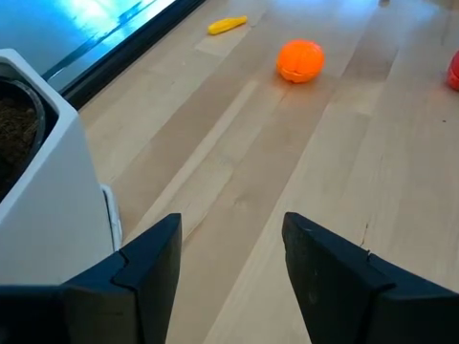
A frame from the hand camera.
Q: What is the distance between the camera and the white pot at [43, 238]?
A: 14.2 centimeters.
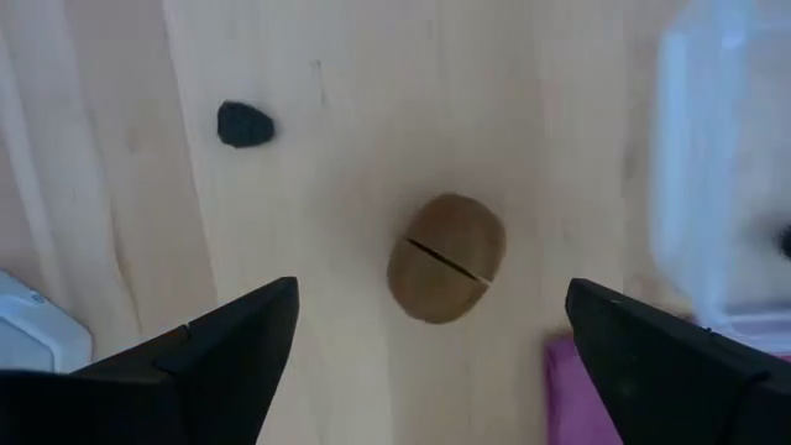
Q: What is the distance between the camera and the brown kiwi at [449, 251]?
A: 18.0 centimeters.
